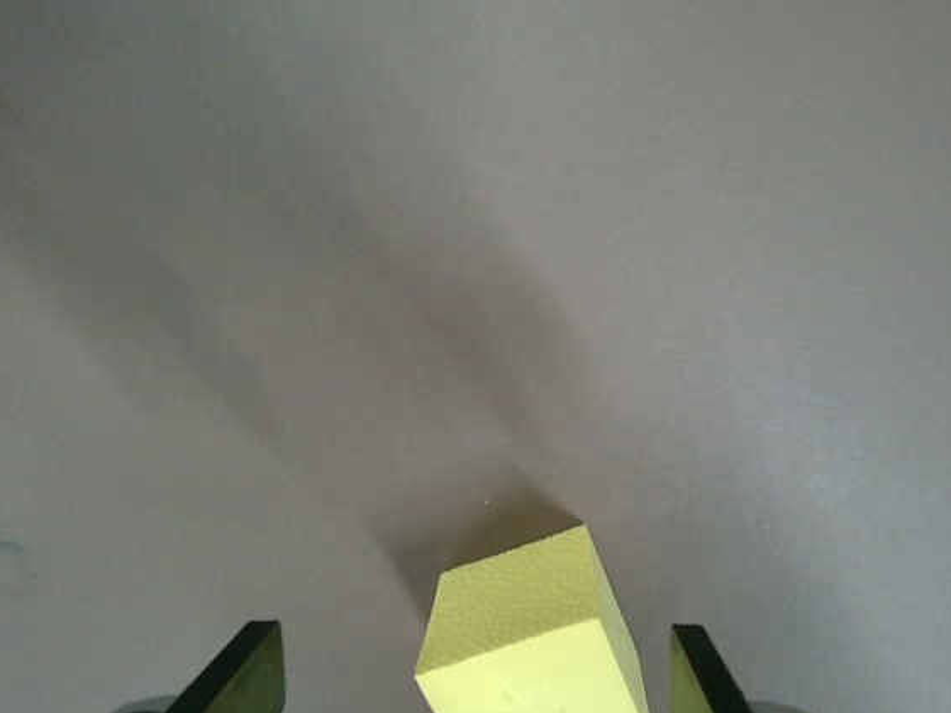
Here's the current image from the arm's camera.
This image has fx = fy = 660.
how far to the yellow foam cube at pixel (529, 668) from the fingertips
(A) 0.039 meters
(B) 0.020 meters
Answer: (A)
